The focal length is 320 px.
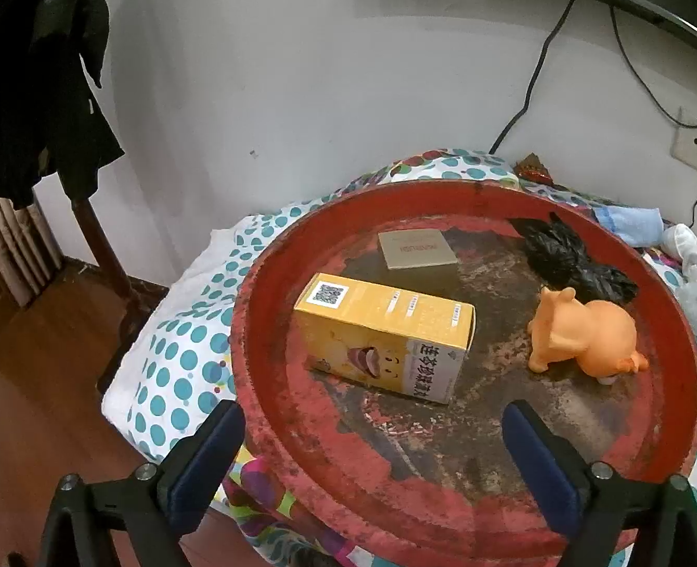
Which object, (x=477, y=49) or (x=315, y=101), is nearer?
(x=477, y=49)

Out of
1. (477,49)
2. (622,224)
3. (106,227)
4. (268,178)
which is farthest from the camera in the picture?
(106,227)

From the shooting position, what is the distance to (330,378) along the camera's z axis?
0.182 metres

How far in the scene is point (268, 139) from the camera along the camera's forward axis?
1.854 feet

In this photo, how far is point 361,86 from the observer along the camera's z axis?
0.439 meters

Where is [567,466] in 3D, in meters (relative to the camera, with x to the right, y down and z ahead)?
(0.056, 0.046, 0.058)

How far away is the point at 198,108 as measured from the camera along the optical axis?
56.5 centimetres

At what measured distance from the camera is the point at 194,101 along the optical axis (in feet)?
1.827

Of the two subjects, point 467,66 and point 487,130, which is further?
point 487,130

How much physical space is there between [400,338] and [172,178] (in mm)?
823

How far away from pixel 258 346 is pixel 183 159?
69.8 cm

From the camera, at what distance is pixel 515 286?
0.231m

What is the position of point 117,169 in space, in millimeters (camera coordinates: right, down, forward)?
(-752, -383, 796)

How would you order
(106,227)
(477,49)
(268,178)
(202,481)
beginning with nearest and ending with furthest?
(202,481), (477,49), (268,178), (106,227)

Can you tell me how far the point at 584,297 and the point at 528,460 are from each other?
173 mm

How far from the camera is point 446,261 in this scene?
189 mm

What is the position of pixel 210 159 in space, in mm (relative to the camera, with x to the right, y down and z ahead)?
(-314, -284, 644)

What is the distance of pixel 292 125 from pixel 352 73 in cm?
15.2

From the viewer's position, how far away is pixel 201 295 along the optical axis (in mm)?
487

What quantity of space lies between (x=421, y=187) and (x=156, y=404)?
37.7cm

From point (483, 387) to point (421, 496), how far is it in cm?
7.4

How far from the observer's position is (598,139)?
330mm

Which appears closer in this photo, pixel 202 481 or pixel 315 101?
pixel 202 481
